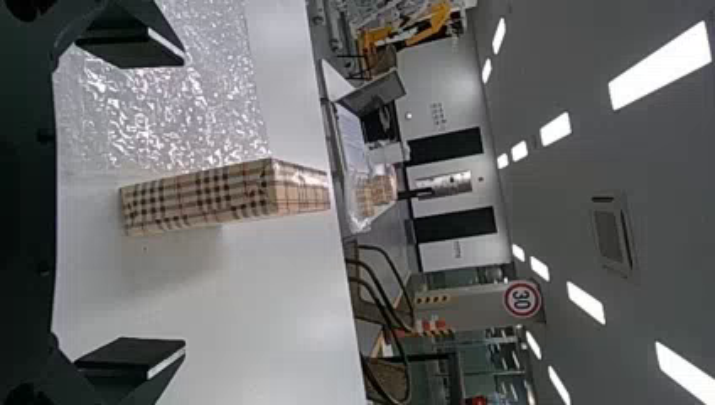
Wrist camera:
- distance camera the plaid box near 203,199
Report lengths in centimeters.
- 21.6 centimeters
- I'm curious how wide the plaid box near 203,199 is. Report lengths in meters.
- 0.032 meters
